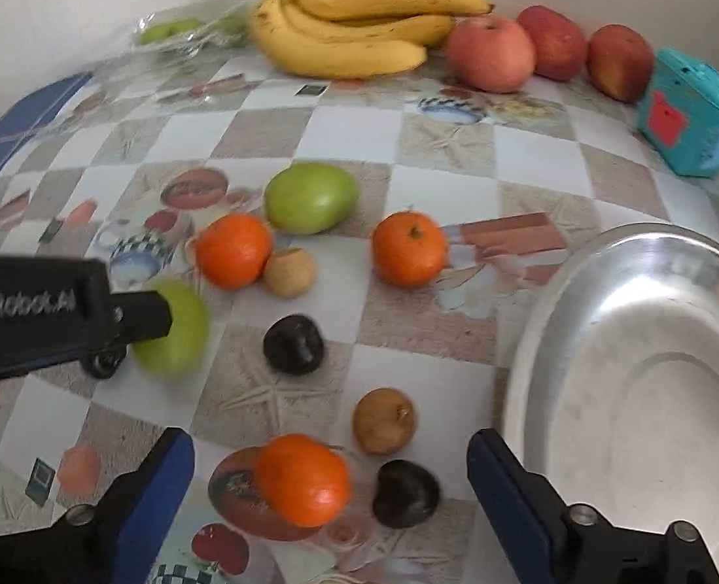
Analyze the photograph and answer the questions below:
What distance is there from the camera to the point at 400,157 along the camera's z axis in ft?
0.819

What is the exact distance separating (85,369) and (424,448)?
174 millimetres

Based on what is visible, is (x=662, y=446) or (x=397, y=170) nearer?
(x=662, y=446)

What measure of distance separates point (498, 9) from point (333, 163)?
29.4 cm

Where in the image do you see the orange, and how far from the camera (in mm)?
(304, 488), 124 mm

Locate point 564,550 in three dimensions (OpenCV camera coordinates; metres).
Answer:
(0.043, 0.051, 0.061)

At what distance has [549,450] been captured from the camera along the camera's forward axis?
0.150 m

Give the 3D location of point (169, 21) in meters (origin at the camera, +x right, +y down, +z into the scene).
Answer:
(-0.231, -0.354, 0.385)

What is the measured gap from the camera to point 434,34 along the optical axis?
0.998 feet

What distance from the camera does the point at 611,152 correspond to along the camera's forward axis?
0.826 ft

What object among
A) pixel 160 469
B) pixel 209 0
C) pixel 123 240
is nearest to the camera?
pixel 160 469

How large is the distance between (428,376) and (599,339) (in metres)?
0.092

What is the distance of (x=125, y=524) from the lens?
6.1 centimetres

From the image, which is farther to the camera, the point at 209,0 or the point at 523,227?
the point at 209,0

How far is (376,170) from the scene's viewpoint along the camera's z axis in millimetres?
245

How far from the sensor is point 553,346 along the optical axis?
159 millimetres

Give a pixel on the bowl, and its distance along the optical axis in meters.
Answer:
(663, 419), 0.152 meters

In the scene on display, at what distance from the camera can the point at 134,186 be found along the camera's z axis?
0.265 m

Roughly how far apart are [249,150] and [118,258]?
0.118 m
